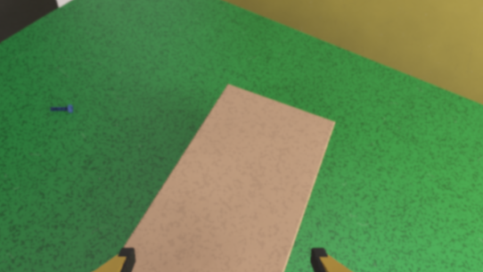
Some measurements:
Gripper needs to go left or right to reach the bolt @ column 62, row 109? left
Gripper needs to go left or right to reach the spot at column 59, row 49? left
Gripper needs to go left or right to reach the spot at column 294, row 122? right
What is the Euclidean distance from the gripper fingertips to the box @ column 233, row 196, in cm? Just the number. 6.1
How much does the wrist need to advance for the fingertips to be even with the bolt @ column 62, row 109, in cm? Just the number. 17.1
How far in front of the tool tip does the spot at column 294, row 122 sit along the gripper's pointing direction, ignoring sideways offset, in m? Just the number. 0.119
